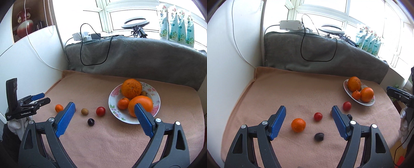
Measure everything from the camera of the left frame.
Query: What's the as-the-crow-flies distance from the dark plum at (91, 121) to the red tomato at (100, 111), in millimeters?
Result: 47 millimeters
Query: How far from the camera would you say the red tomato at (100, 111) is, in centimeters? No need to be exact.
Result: Depth: 25 centimeters.
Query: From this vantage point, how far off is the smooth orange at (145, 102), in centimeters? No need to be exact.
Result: Its depth is about 19 centimeters.
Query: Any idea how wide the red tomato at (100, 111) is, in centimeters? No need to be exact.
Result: I'd put it at 3 centimeters.
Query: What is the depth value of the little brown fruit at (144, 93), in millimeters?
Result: The little brown fruit at (144, 93) sits about 257 millimeters away.
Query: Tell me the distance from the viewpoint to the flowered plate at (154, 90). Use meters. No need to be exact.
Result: It's roughly 0.25 meters from the lens.
